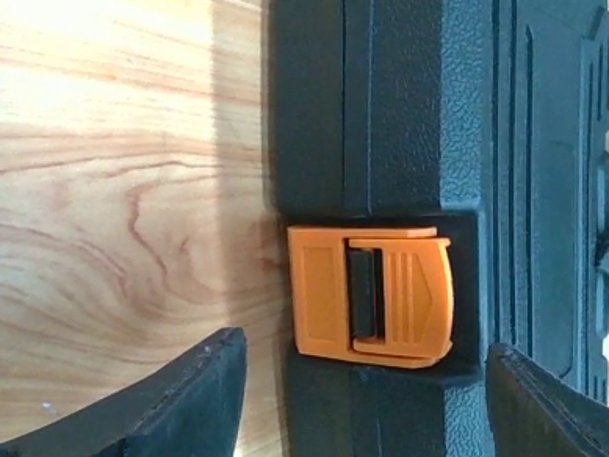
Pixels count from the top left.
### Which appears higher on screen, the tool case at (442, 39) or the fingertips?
the tool case at (442, 39)

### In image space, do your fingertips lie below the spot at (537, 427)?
no

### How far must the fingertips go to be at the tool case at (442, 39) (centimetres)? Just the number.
7.7

